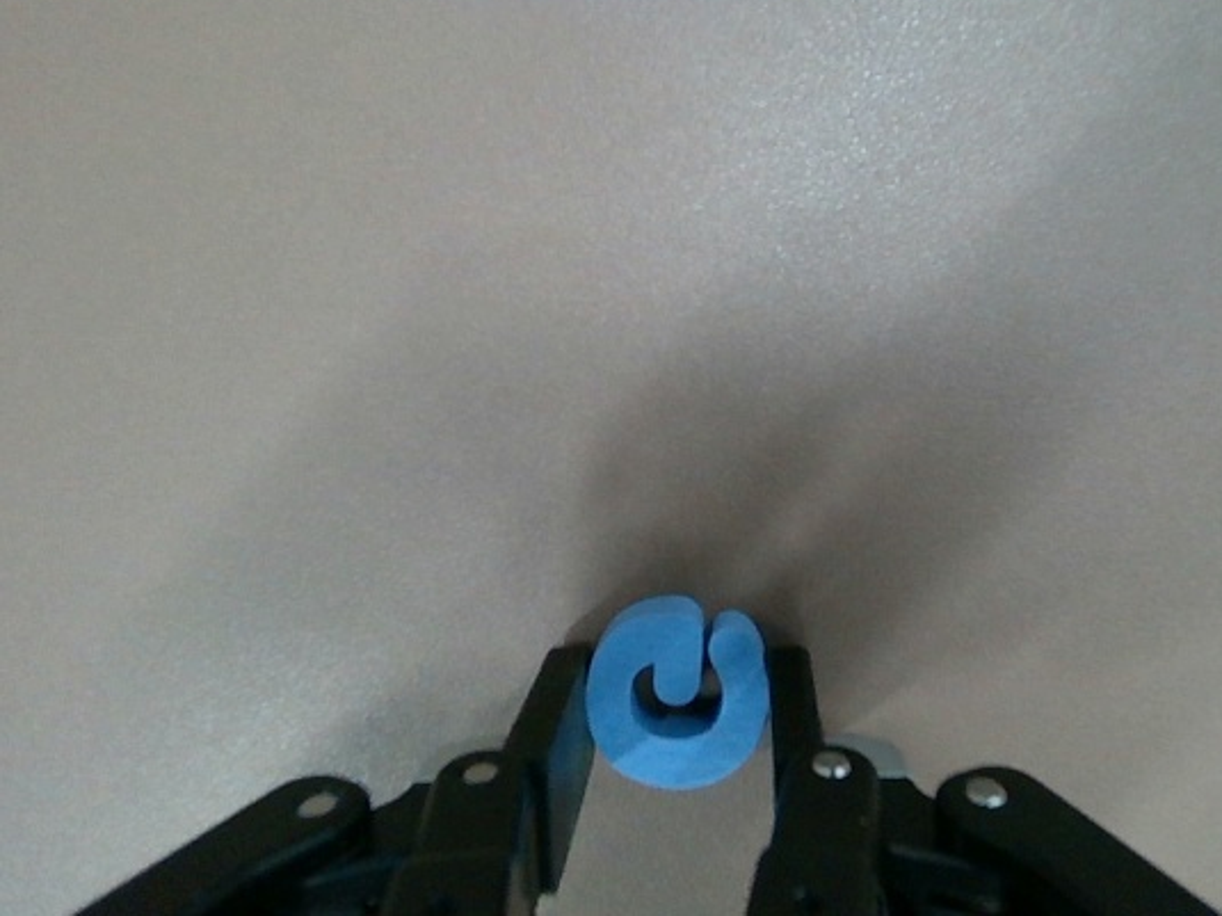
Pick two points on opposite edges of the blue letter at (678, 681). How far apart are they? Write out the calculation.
True size ≈ 3.2 cm
Opposite edges: (678, 597), (678, 789)
Apparent size = 789 − 597 = 192 px
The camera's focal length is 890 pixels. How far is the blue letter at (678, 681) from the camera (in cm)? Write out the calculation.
Depth = focal length × true size ÷ apparent size = 890 × 3.2 ÷ 192 = 14.8 cm
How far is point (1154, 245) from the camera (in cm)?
14.8
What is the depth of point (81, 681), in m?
0.162
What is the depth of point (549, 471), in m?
0.155
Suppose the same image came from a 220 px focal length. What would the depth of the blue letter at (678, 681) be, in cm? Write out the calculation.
Depth = focal length × true size ÷ apparent size = 220 × 3.2 ÷ 192 = 3.7 cm
